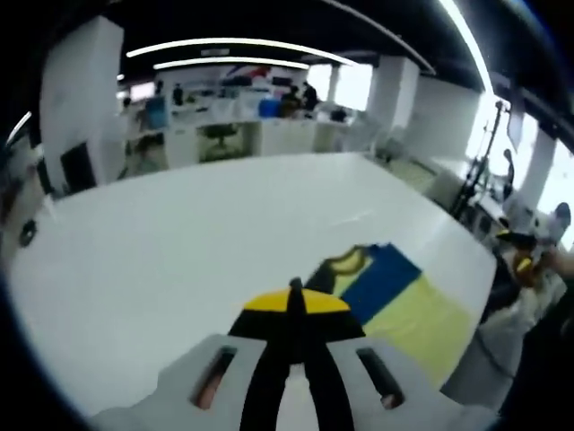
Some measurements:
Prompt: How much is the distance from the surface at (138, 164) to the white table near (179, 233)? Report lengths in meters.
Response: 2.47 meters

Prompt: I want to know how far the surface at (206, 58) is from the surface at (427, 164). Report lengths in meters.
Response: 7.33 meters

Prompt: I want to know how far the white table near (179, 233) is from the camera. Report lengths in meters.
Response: 0.47 meters

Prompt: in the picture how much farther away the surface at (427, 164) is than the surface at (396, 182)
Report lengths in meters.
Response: 3.08 meters

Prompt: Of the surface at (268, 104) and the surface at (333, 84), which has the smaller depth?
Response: the surface at (268, 104)

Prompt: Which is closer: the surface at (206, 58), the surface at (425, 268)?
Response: the surface at (425, 268)

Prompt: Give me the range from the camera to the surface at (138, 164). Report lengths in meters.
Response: 1.95 meters

